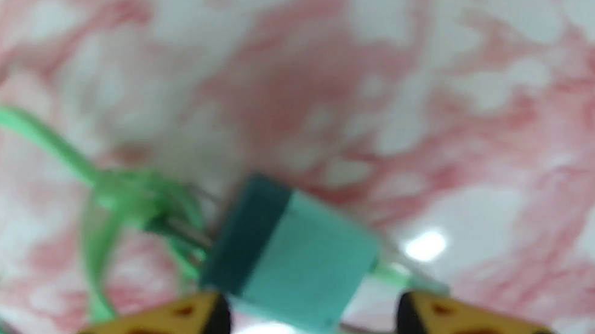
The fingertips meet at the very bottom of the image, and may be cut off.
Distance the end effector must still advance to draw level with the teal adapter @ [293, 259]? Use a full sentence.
Along where the gripper points, the separation between its tips and the teal adapter @ [293, 259] is 2.1 cm.
